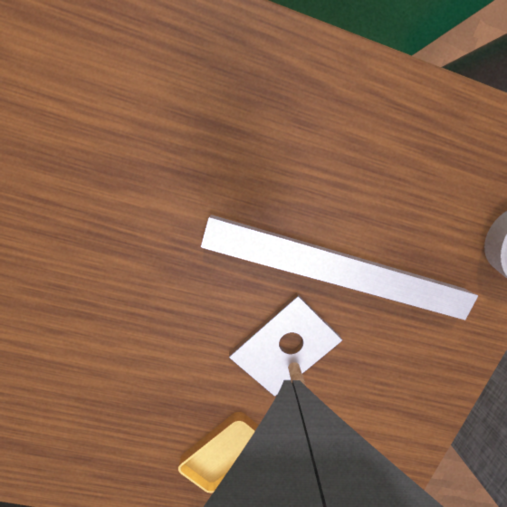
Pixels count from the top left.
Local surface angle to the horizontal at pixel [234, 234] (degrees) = 0
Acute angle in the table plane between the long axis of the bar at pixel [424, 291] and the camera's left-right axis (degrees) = 17
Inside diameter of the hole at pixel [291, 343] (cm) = 2
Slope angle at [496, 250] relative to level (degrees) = 79
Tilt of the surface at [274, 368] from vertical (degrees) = 90
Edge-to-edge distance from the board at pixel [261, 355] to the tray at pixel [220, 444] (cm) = 4
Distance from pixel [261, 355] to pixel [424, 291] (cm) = 16
